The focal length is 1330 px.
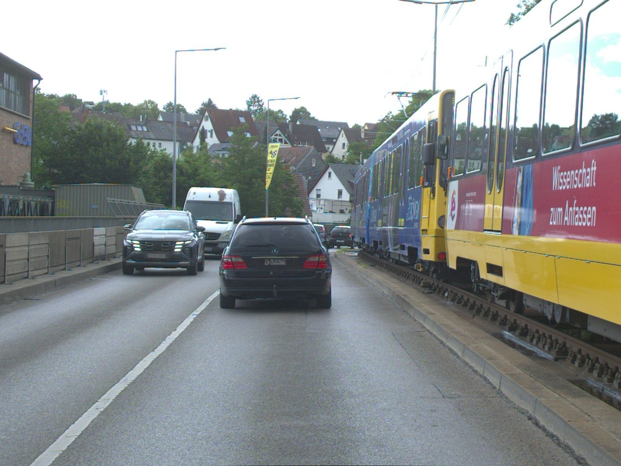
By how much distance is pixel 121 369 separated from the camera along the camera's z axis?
13.3 m

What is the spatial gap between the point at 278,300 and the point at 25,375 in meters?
7.70

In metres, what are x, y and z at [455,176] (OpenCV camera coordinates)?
(2.22, -0.86, 20.30)

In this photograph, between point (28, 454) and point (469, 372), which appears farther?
point (469, 372)

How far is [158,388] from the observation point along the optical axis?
11.8 meters

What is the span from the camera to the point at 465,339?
14799mm

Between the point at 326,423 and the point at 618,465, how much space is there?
2777 millimetres

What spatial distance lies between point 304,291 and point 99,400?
29.7 feet

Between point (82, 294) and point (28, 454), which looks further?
point (82, 294)

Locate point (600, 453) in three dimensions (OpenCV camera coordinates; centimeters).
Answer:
(173, 130, 790)

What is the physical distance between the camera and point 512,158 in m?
15.2

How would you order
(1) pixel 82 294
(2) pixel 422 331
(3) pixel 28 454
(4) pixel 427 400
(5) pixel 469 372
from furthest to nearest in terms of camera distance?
(1) pixel 82 294 → (2) pixel 422 331 → (5) pixel 469 372 → (4) pixel 427 400 → (3) pixel 28 454

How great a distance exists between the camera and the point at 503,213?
15.4m

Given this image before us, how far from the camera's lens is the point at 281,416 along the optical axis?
10.2m

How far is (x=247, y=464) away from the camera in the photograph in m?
8.38

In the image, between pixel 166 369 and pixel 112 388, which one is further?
pixel 166 369

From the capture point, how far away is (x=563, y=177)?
39.1 feet

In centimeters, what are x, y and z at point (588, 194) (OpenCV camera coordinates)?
(226, -31, 1078)

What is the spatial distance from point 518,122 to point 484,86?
3291 millimetres

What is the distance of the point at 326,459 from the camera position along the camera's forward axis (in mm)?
8629

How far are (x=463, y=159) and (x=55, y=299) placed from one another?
26.0ft

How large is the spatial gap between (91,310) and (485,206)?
6955 millimetres

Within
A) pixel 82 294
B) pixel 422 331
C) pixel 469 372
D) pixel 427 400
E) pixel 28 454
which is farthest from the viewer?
pixel 82 294
